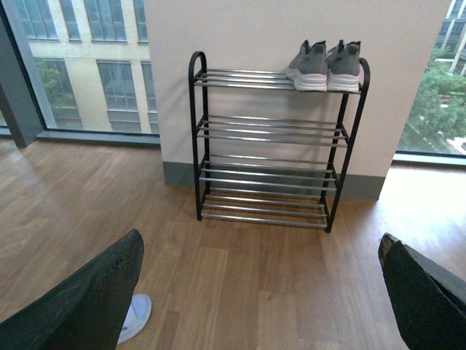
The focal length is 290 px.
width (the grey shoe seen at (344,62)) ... 0.073 m
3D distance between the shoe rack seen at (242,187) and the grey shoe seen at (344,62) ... 0.594 m
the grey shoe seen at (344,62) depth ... 0.693 m
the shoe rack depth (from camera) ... 1.141 m
